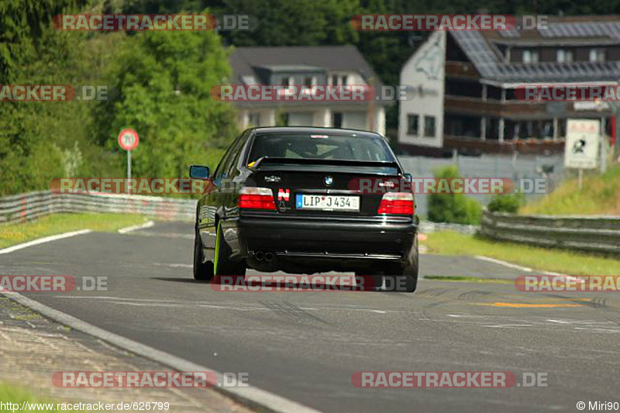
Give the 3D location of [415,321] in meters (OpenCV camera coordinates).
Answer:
(0.83, 0.91, 10.55)

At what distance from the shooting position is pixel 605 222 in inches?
1053

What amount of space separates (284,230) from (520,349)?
3.44 metres

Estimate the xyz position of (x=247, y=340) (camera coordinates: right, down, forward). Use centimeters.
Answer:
(-42, 91, 897)

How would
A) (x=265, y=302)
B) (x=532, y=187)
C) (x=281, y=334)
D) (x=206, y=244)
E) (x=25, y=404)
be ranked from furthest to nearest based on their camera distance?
1. (x=532, y=187)
2. (x=206, y=244)
3. (x=265, y=302)
4. (x=281, y=334)
5. (x=25, y=404)

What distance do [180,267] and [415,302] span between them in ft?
20.9

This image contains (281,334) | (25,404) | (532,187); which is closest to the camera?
(25,404)

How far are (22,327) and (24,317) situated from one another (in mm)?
590

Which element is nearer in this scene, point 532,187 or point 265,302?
point 265,302

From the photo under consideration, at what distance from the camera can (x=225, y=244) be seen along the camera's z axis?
495 inches

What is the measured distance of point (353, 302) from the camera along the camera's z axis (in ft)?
39.1

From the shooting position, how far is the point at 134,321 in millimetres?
9789

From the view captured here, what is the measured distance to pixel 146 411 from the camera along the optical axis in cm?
640

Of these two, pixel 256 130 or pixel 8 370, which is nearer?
pixel 8 370

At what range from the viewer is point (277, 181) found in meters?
12.0

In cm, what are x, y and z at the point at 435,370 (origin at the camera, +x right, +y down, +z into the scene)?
(75, 98, 794)

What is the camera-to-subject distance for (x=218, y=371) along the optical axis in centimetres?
764

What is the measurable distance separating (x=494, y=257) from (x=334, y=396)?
69.9 feet

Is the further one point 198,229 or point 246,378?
point 198,229

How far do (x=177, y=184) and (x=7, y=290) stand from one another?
217 feet

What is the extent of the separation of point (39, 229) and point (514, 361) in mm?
22078

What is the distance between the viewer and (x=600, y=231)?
2695 centimetres

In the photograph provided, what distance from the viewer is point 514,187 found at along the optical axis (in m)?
75.2
